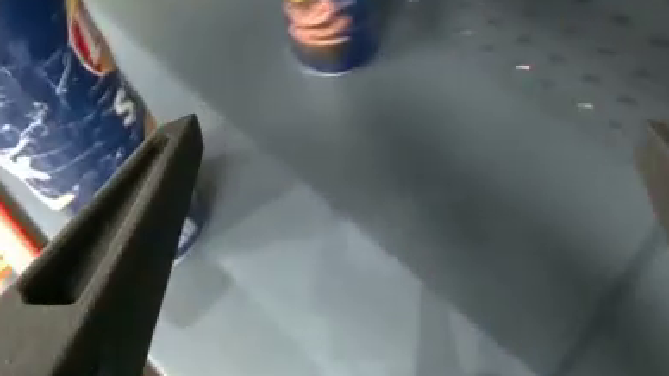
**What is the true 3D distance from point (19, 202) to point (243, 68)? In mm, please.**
174 mm

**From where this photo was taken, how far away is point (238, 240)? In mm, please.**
351 mm

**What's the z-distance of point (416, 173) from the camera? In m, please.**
0.363 m

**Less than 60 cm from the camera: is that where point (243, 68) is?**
yes

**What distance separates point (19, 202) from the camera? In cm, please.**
39.1 cm

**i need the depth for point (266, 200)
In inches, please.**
14.3 in

